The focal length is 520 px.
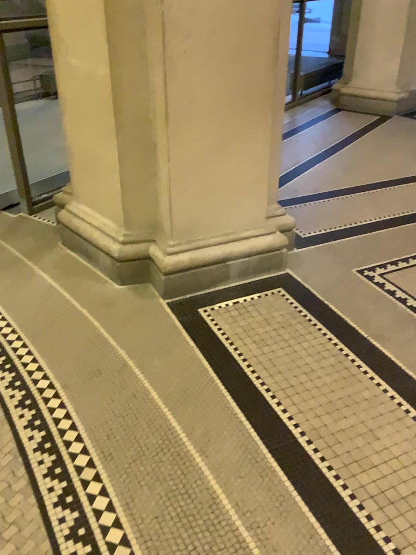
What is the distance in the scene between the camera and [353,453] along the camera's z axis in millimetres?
1790

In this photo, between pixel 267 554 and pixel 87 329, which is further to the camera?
pixel 87 329

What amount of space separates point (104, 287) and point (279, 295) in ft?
2.95

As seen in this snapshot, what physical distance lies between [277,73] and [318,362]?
4.34ft

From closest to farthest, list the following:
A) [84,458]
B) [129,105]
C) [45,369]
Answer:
1. [84,458]
2. [45,369]
3. [129,105]

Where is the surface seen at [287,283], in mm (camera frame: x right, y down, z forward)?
(416, 30, 2749)

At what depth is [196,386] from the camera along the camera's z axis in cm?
207

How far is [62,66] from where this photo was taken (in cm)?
264

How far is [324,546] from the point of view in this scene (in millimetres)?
1495

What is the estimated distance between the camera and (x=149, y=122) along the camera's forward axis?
2.44 metres

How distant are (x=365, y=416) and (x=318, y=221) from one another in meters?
1.74

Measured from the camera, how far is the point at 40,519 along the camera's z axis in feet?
5.15

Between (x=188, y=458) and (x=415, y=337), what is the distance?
47.3 inches

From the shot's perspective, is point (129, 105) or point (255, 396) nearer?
point (255, 396)

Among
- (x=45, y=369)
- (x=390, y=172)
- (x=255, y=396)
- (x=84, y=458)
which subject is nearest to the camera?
(x=84, y=458)

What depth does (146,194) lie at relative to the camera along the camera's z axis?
8.62 feet

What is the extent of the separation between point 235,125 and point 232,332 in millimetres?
963

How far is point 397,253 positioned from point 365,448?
1.55 m

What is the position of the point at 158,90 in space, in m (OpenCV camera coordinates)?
(-0.22, -0.82, 2.30)

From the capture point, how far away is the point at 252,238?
2733mm

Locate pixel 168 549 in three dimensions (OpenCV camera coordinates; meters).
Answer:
(-0.11, 0.77, 1.49)

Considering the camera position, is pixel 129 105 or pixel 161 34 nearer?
pixel 161 34

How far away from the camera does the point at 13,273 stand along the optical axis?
2.86 m
